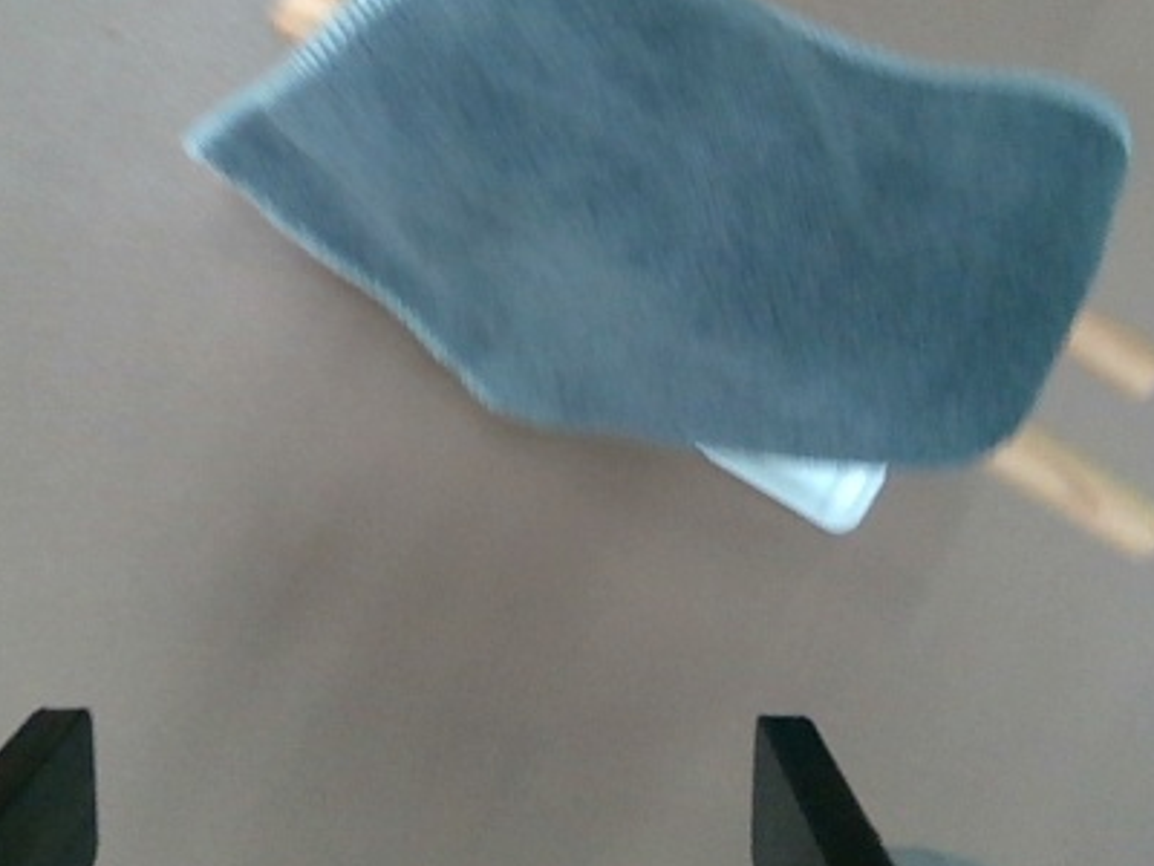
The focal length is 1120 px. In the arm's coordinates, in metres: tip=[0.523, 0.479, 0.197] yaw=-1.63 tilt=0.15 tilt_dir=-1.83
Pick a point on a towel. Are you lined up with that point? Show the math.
Towel: pixel (679, 223)
Going straight down, the gripper lands at: (379, 431)
Gap right in the image: about 0.064 m
Gap up in the image: about 0.070 m
Image right, in the arm's axes = (cos(yaw), sin(yaw)) = (cos(-1.63), sin(-1.63)) = (-0.059, -0.998)
Image up, in the arm's axes = (-sin(yaw), cos(yaw)) = (0.998, -0.059)
Move = gap right * image right + gap up * image up = 0.064 * (-0.059, -0.998) + 0.070 * (0.998, -0.059) = (0.066, -0.068) m
New position = tip + move = (0.523, 0.479) + (0.066, -0.068) = (0.589, 0.411) m
Distance to move = sqrt(0.066^2 + (-0.068)^2) = 0.095 m
Lined up (within 0.02 m)? 0.095 >= 0.02, so no
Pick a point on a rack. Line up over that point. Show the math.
Rack: pixel (1074, 471)
Going straight down, the gripper lands at: (379, 431)
Gap right in the image: about 0.165 m
Gap up in the image: about 0.007 m (measured in the arm's xy plane; from this camera angle, the point appears below the landing spot)
Image right, in the arm's axes = (cos(yaw), sin(yaw)) = (cos(-1.63), sin(-1.63)) = (-0.059, -0.998)
Image up, in the arm's axes = (-sin(yaw), cos(yaw)) = (0.998, -0.059)
Move = gap right * image right + gap up * image up = 0.165 * (-0.059, -0.998) + 0.007 * (0.998, -0.059) = (-0.003, -0.165) m
New position = tip + move = (0.523, 0.479) + (-0.003, -0.165) = (0.520, 0.314) m
Distance to move = sqrt((-0.003)^2 + (-0.165)^2) = 0.165 m
Lined up already (within 0.02 m)? 0.165 >= 0.02, so no
